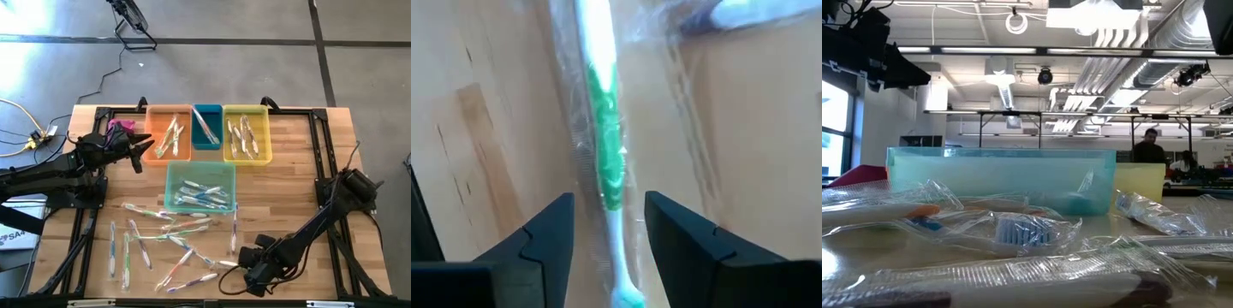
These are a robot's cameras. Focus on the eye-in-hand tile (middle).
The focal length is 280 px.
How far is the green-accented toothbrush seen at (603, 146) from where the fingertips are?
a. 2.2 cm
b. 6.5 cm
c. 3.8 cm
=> a.
